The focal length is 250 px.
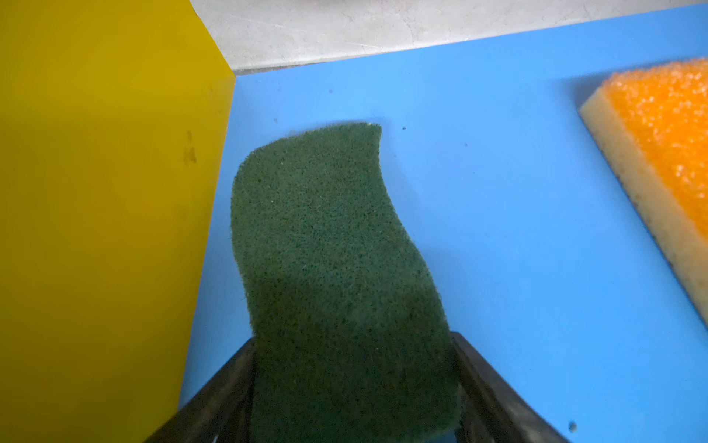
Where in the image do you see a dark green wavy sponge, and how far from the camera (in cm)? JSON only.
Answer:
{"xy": [336, 249], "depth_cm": 9.5}

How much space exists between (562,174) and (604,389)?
82mm

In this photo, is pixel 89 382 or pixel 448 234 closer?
pixel 89 382

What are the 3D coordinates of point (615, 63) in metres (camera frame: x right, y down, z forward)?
(0.145, -0.077, 0.136)

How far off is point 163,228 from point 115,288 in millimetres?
26

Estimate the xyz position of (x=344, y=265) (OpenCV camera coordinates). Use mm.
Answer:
(-3, 19, 92)

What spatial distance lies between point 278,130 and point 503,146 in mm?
123

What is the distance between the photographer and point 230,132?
0.491 ft

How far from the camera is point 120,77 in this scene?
3.54 inches

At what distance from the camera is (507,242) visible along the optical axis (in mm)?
110

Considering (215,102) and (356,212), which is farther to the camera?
(215,102)

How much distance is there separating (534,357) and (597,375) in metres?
0.021

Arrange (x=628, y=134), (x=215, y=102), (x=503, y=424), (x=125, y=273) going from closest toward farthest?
1. (x=503, y=424)
2. (x=125, y=273)
3. (x=628, y=134)
4. (x=215, y=102)

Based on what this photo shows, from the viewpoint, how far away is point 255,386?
80 mm

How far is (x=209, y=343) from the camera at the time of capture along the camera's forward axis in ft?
0.352

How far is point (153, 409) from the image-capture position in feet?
0.298

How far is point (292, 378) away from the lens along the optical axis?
0.080 metres

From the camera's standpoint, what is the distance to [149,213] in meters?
0.097

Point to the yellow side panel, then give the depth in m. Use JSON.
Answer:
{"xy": [107, 215], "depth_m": 0.082}
